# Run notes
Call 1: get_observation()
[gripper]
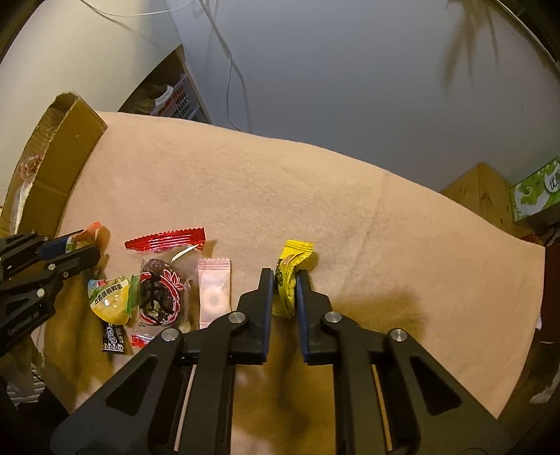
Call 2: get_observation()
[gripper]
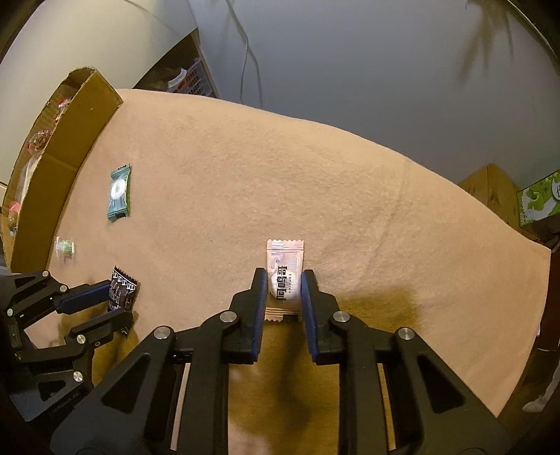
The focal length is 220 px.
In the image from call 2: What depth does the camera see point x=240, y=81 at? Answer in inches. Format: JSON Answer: {"answer_in": 24.1}
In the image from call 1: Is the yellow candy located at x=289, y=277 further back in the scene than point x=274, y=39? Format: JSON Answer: {"answer": false}
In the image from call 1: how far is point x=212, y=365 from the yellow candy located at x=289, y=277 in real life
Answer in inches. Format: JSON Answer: {"answer_in": 2.5}
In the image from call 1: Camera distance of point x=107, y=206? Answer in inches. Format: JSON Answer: {"answer_in": 5.9}
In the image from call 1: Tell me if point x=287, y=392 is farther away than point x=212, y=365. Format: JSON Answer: {"answer": true}
